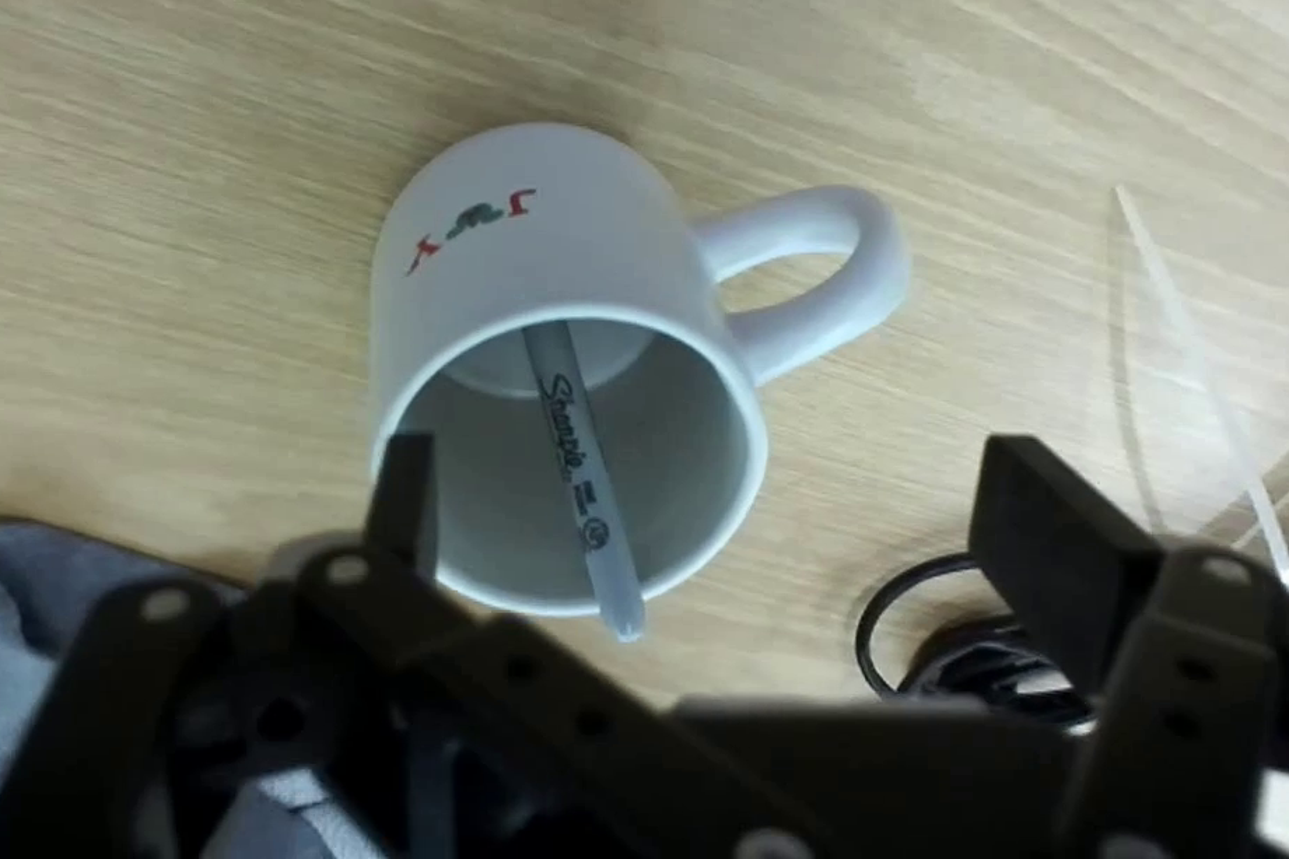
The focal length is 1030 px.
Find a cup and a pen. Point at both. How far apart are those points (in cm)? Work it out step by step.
Cup: pixel (574, 221), depth ≈ 23.9 cm
Pen: pixel (582, 488), depth ≈ 25.2 cm
Gap in the image plane ≈ 6.4 cm
Depth gap = 25.2 - 23.9 = 1.3 cm
Total distance = √(gap in the image plane² + depth gap²) = √(6.4² + 1.3²) = 6.5 cm
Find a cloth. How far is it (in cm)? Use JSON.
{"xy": [13, 630], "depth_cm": 34.2}
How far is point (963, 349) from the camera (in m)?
0.345
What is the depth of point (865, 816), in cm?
8.3
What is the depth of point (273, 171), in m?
0.299
